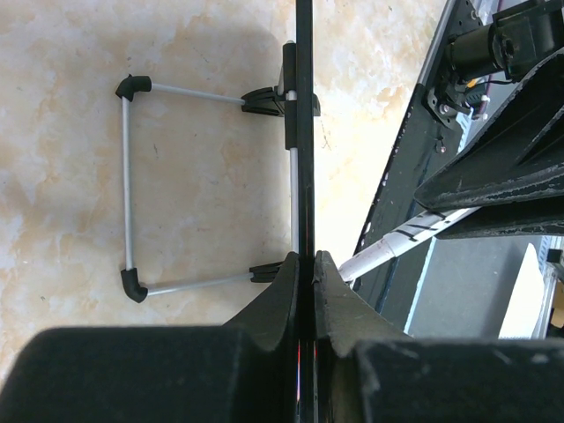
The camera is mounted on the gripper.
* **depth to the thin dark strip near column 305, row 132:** 12.9 cm
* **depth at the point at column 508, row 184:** 12.7 cm
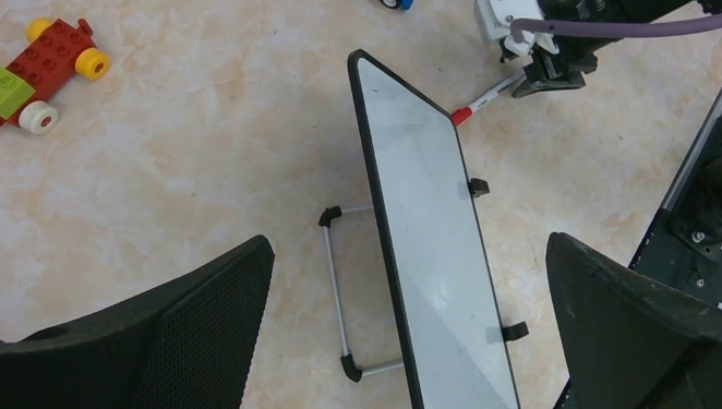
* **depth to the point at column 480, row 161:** 49.9 cm
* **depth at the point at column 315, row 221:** 45.7 cm
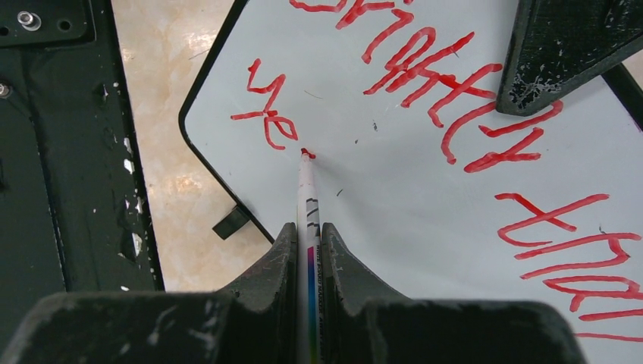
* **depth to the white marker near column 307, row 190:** 15.3 cm
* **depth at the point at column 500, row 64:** 11.8 cm
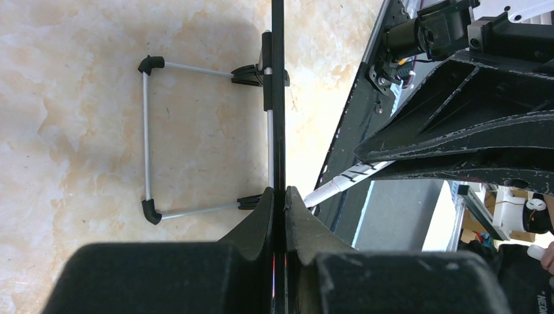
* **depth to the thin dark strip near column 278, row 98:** 12.8 cm
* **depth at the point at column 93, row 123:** 24.0 cm
